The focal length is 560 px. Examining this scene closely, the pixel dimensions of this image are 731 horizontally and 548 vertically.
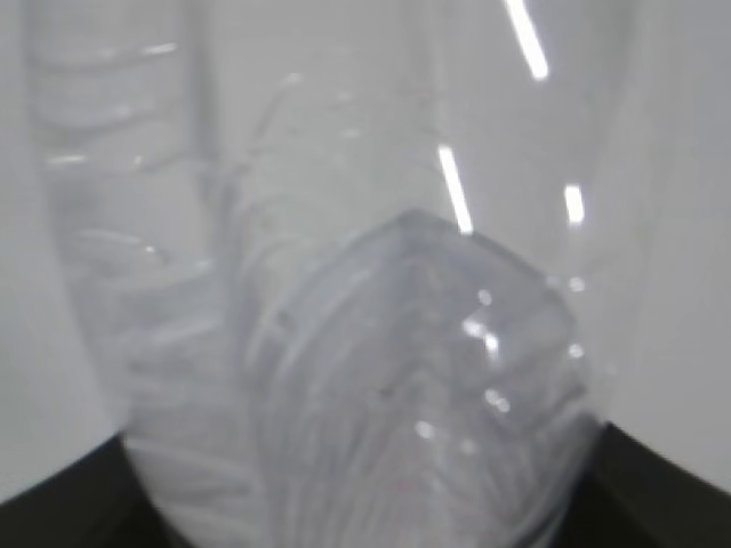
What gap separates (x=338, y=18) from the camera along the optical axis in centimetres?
28.2

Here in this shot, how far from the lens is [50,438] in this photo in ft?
0.96

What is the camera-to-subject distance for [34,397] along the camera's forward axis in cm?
28.1

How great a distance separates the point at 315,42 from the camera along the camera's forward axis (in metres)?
0.28

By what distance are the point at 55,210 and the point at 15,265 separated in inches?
1.26

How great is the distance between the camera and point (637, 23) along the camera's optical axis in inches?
11.08

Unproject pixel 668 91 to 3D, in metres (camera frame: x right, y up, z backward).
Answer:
(0.145, 0.078, -0.274)

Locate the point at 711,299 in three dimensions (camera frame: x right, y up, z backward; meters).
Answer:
(0.157, -0.021, -0.259)

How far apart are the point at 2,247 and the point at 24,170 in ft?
0.12

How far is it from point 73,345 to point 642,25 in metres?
0.34

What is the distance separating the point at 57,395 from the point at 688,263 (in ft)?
1.05

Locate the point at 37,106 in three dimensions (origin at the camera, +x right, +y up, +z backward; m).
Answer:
(-0.152, 0.067, -0.260)

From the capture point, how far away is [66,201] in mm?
263

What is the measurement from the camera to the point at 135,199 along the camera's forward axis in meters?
0.26

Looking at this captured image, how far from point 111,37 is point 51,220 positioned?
0.09 meters

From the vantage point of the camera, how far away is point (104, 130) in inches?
10.44

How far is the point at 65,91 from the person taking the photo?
263 mm

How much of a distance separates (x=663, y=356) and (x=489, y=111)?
0.14 metres
